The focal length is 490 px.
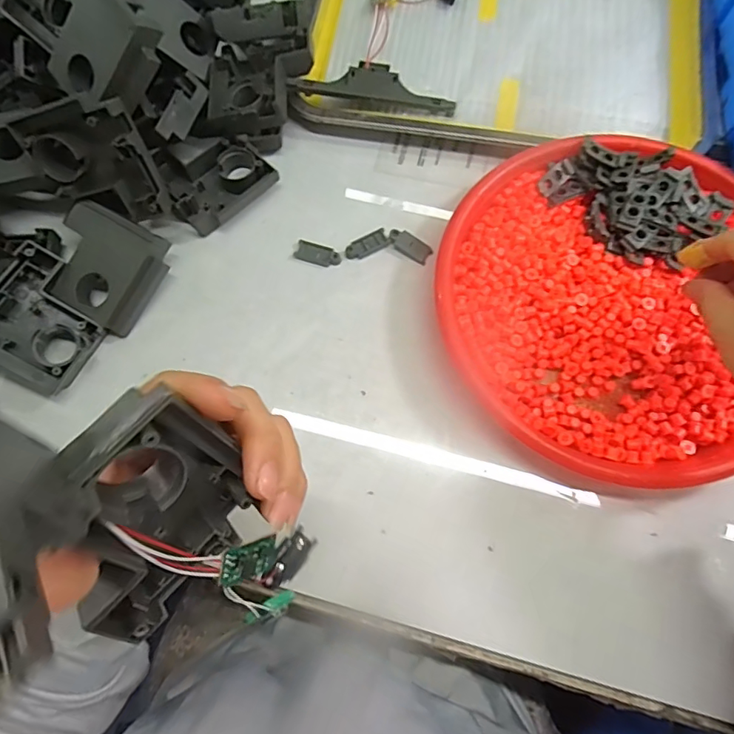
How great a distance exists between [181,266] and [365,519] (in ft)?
0.783

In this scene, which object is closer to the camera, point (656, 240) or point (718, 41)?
point (656, 240)

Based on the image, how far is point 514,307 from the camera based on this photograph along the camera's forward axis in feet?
1.127

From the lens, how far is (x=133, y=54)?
0.311m

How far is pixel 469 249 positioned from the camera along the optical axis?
357 millimetres

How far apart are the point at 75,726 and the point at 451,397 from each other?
292 mm

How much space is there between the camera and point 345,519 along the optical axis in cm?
32.1

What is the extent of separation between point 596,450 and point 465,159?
0.253m

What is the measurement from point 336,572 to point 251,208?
11.01 inches

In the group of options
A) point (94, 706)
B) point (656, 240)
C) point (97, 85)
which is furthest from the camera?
point (656, 240)

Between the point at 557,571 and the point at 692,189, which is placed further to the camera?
the point at 692,189

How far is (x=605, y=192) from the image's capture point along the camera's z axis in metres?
0.363

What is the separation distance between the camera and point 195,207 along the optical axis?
383 mm

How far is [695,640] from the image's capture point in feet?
0.969

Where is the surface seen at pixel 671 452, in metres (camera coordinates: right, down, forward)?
(0.197, 0.055, 0.318)

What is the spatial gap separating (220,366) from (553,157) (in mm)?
294

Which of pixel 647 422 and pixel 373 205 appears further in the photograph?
pixel 373 205

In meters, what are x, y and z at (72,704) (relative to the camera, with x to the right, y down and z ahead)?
(-0.154, 0.177, 0.256)

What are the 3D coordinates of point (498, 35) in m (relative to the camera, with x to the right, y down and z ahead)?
(0.118, -0.298, 0.439)

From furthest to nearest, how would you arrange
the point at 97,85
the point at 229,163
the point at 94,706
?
the point at 229,163 > the point at 97,85 > the point at 94,706

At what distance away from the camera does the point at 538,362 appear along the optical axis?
0.339m

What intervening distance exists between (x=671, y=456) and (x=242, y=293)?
0.321 meters

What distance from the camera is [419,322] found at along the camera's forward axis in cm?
36.2
